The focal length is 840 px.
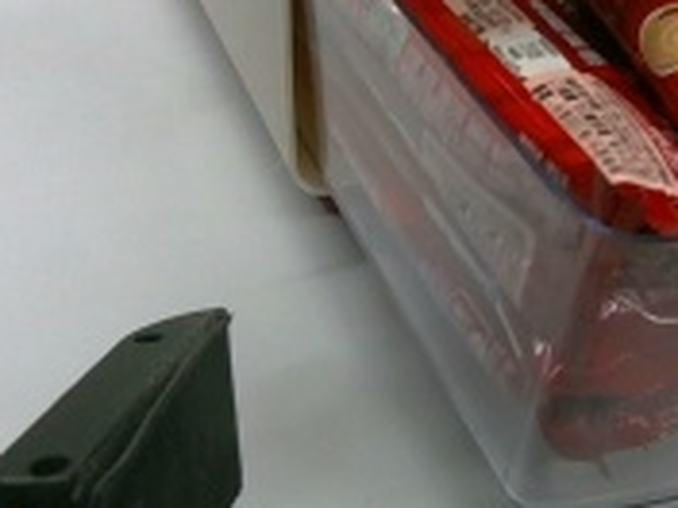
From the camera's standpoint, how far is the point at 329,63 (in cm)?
14.9

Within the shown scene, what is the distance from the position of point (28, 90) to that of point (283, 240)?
9.1 centimetres

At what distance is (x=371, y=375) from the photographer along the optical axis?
16.7 cm

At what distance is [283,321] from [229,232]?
3.0 centimetres

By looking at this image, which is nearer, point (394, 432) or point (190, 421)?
point (190, 421)

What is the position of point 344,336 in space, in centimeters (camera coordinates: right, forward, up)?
(0.2, 17.4, -1.7)

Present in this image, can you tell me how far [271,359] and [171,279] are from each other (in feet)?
0.105

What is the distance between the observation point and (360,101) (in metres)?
0.143

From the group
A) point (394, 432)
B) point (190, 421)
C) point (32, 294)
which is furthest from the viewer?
point (32, 294)

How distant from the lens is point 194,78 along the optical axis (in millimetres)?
241

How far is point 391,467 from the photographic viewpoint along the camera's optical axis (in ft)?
0.498

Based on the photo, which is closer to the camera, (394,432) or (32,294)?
(394,432)

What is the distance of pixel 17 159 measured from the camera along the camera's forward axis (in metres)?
0.217

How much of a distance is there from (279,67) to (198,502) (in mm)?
95

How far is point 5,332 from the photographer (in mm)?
178

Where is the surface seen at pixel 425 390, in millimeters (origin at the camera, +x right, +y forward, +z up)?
(17, 164, -27)

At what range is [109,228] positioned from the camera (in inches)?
7.84

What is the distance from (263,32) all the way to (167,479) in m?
0.108

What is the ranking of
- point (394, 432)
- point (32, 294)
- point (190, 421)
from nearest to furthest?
point (190, 421), point (394, 432), point (32, 294)

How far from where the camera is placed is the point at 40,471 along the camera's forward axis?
7.1 centimetres

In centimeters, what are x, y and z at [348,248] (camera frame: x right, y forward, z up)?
(0.3, 19.3, 0.1)

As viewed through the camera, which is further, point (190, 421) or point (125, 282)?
point (125, 282)

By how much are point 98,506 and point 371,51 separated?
0.276 ft
